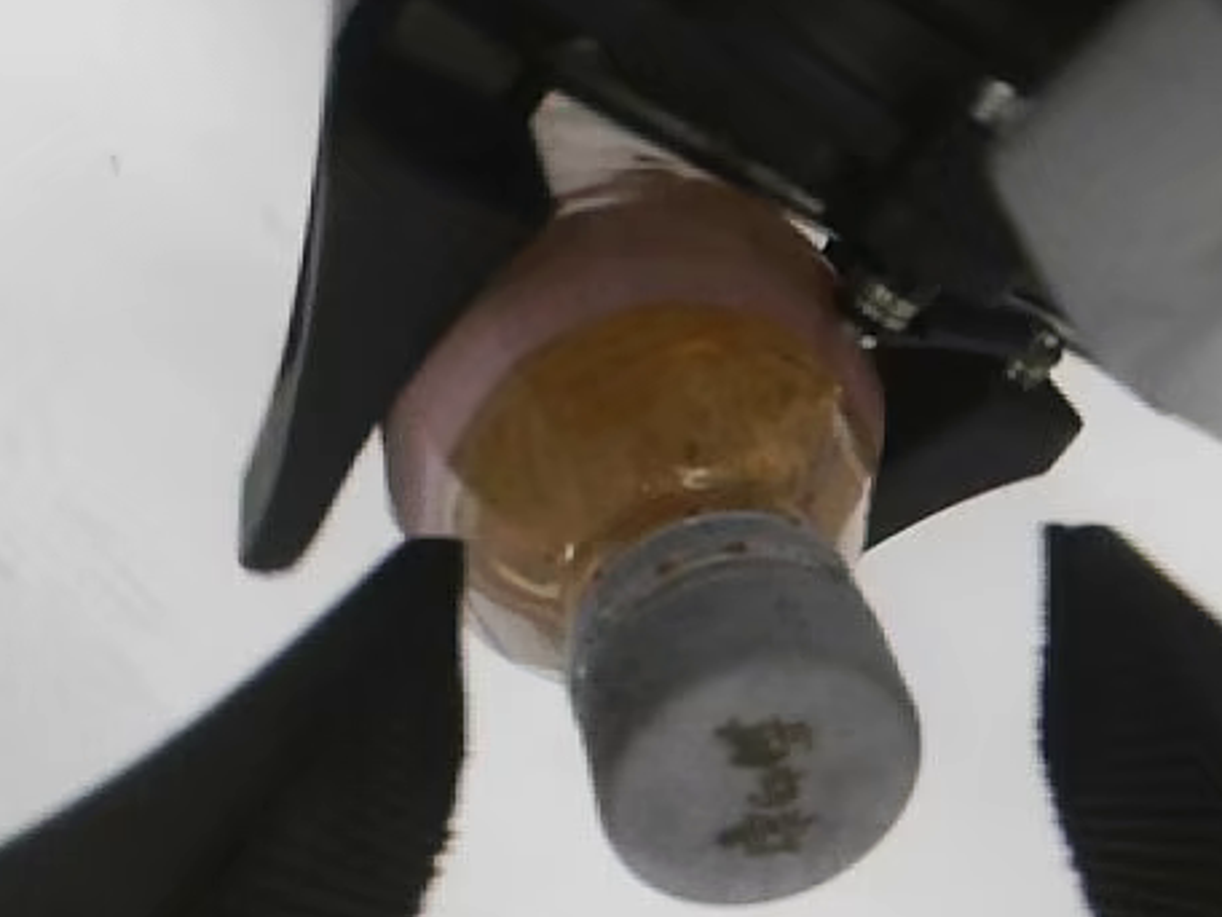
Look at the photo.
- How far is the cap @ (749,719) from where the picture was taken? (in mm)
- 106 mm, roughly.
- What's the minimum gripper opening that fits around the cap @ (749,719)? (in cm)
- Looks like 2.6 cm.
